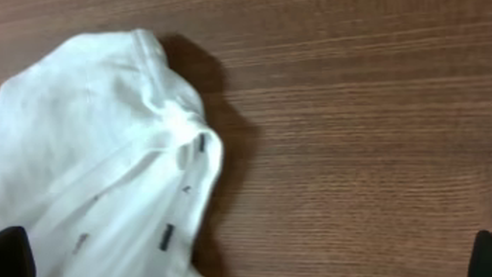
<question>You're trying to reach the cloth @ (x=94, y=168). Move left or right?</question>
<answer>Left!</answer>
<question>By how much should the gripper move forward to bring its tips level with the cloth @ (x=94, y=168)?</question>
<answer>About 137 millimetres along the axis.</answer>
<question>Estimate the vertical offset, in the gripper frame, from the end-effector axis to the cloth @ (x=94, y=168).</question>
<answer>Move the gripper 75 millimetres down.</answer>
